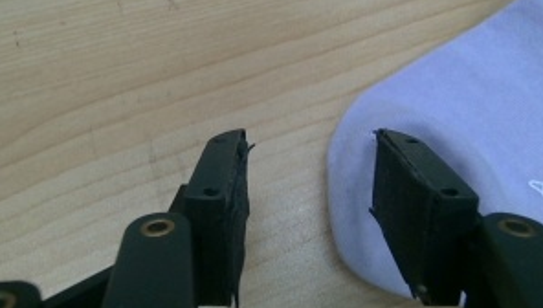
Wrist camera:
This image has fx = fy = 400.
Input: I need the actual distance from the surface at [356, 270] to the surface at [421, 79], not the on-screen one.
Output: 0.070 meters.
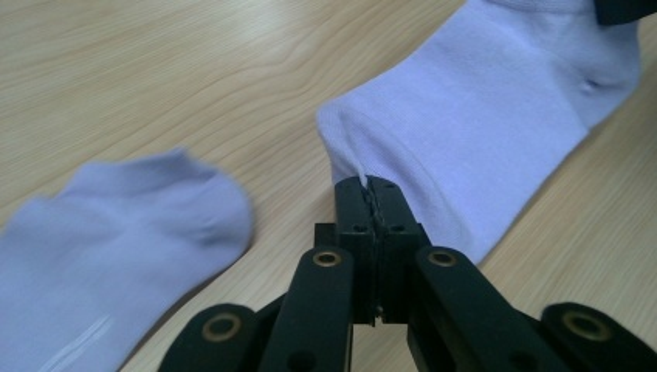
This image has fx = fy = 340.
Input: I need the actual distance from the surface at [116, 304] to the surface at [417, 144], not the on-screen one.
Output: 0.144 meters.
